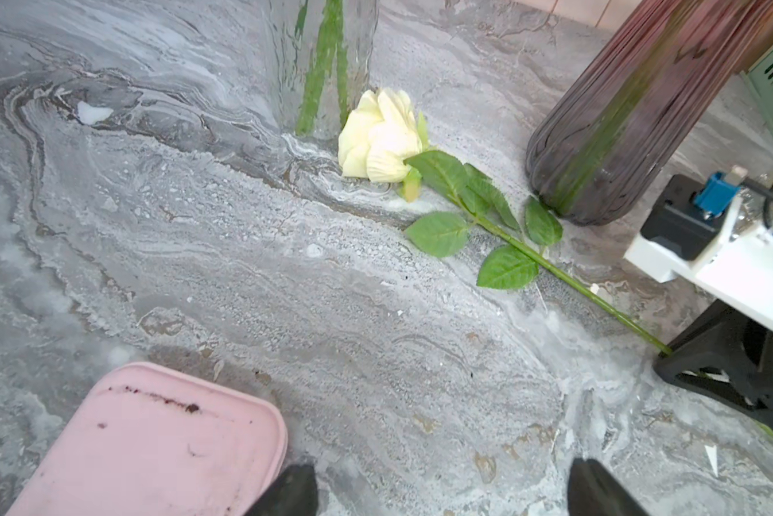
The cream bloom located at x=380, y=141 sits 27.5 centimetres from the camera.
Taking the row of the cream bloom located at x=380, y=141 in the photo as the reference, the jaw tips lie below it.
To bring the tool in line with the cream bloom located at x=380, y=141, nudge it left.
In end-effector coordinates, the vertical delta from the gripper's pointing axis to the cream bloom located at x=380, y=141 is 3.2 centimetres up.
